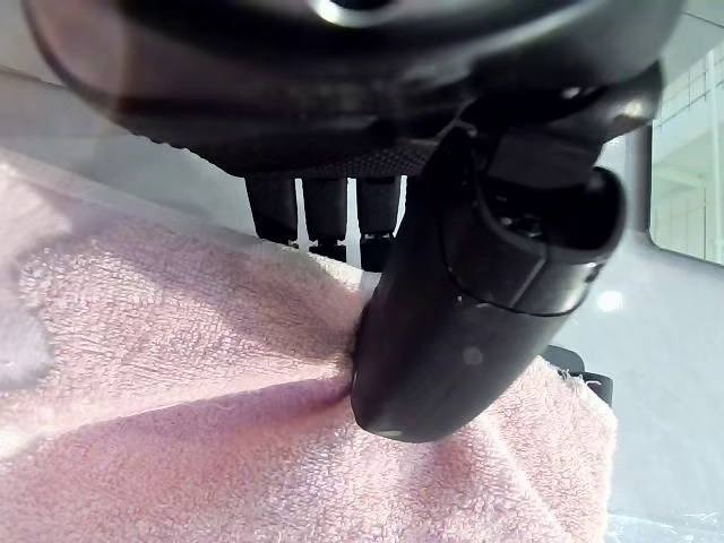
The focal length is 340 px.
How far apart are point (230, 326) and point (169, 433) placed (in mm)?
32

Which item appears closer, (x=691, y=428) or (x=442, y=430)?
(x=442, y=430)

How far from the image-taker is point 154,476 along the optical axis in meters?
0.082

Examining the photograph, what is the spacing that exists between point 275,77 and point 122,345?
69mm

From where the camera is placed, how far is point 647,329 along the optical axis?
0.749ft

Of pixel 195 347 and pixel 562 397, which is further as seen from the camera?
pixel 562 397

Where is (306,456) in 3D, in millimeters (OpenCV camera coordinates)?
(-18, 42, 85)

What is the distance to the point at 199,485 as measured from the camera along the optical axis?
82 millimetres

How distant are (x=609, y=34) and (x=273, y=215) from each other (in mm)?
84

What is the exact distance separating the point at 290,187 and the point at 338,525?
0.089 meters

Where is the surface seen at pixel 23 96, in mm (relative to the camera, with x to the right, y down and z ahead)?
(-199, -106, 188)

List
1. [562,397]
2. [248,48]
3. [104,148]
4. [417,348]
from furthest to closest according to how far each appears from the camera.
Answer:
[104,148], [562,397], [417,348], [248,48]

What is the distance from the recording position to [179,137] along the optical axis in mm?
61

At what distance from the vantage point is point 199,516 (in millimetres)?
80

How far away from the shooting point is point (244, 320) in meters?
0.079

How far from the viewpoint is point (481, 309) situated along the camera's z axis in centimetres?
5.8

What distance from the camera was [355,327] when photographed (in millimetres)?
87

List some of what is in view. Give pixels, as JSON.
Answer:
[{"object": "cloth", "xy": [205, 375]}]
